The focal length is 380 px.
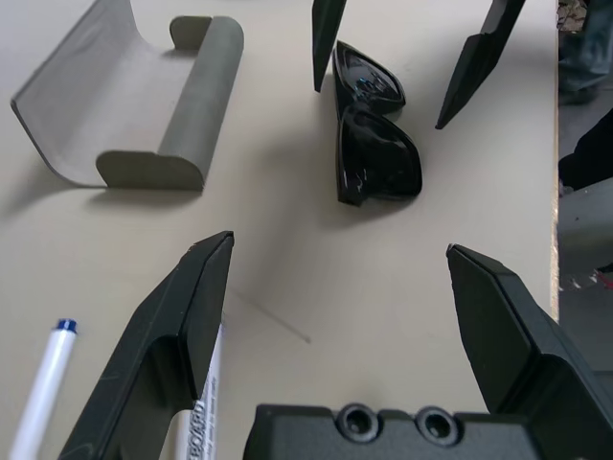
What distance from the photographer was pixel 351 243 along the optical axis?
0.678 feet

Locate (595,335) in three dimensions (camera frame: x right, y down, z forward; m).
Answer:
(0.692, 0.246, 0.894)

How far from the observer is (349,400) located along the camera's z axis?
0.16 metres

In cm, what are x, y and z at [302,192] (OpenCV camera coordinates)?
(-0.2, -2.4, 22.8)

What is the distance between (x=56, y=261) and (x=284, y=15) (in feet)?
0.98

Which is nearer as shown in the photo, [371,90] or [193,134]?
[193,134]

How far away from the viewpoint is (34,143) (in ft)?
0.67

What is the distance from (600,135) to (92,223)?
4.048 feet

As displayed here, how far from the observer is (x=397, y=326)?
18.0 centimetres

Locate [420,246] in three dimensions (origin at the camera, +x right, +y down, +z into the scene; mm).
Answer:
(63, 8, 206)

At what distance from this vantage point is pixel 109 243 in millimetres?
204

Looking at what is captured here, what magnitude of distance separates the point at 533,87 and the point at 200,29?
27.0 cm

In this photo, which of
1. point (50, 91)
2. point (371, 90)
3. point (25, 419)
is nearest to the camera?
point (25, 419)

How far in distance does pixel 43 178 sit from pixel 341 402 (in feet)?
0.71

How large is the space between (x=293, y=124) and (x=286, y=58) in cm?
8.6

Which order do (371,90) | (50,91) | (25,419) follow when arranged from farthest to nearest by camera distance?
(371,90), (50,91), (25,419)

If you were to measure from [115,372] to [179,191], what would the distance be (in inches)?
6.71

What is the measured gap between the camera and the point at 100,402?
65 mm

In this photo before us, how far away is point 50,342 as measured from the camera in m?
0.17

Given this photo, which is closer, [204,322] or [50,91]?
[204,322]

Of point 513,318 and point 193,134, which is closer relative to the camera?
point 513,318

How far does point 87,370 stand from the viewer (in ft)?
0.55

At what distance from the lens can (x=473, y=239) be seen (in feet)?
0.69
